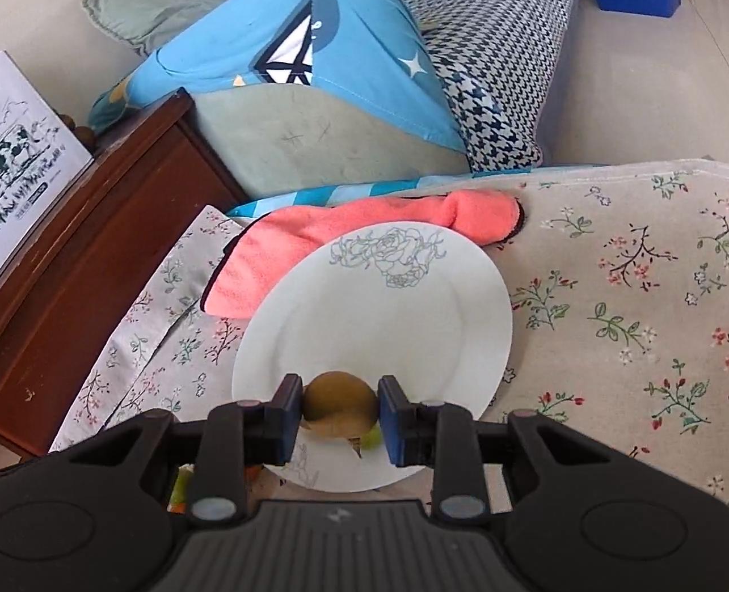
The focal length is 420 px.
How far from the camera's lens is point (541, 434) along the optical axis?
0.08 m

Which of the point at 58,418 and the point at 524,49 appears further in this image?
the point at 524,49

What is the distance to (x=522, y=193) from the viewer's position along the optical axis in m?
0.33

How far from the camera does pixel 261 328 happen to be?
0.33 m

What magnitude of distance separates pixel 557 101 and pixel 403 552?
93.4 cm

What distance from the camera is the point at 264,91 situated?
0.40m

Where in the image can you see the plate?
[400, 313]

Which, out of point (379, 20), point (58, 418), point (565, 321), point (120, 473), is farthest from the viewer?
point (58, 418)

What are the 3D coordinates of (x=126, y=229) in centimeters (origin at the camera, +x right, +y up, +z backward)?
(-27.7, 7.7, -43.3)

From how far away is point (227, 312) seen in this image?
1.259 feet

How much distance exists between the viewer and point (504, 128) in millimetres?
449

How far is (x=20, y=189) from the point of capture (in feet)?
1.16

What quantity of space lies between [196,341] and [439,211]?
0.27m

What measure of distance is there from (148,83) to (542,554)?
620mm

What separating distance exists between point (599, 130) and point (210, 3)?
0.89 m

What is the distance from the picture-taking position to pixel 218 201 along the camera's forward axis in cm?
53.9

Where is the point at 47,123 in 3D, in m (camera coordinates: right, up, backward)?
(-0.377, 0.207, -0.369)

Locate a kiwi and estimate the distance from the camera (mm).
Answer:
(339, 404), 129 mm
